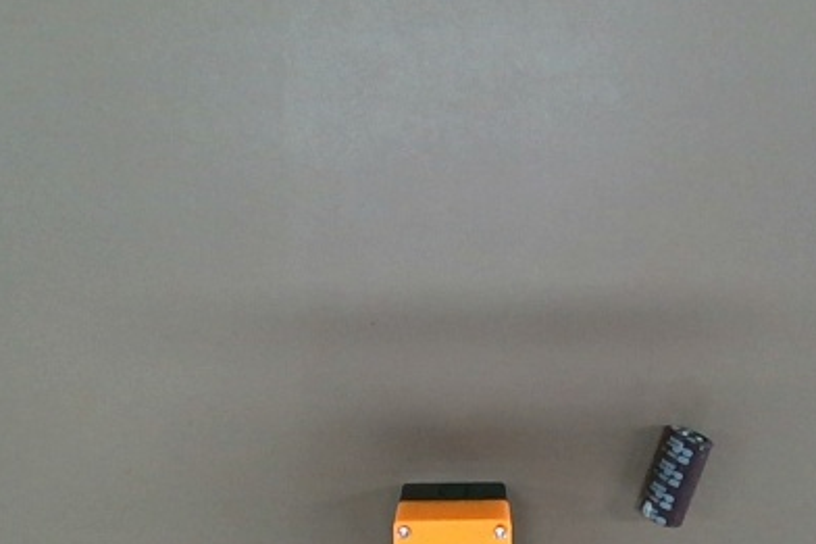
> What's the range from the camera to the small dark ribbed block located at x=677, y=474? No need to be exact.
52 cm
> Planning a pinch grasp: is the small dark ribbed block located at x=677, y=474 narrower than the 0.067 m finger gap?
yes
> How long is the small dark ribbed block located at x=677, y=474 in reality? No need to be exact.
6 cm
